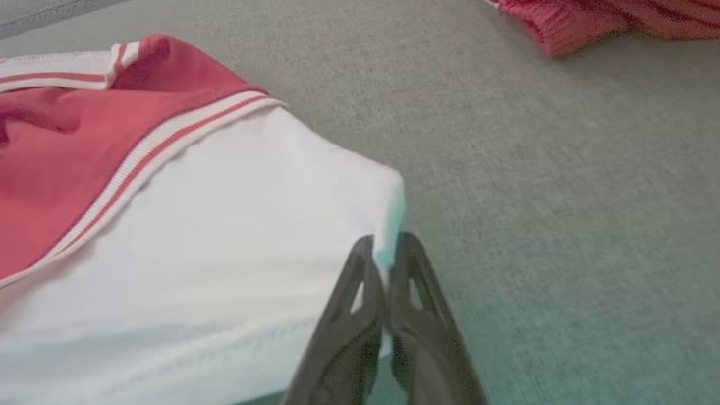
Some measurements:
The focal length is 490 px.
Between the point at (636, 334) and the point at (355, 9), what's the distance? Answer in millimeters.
211 millimeters

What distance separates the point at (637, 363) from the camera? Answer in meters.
0.122 meters

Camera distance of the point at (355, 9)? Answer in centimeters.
26.4 centimeters

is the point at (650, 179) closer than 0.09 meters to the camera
no

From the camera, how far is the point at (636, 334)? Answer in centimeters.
12.6 centimeters

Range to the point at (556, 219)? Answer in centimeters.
15.2 centimeters

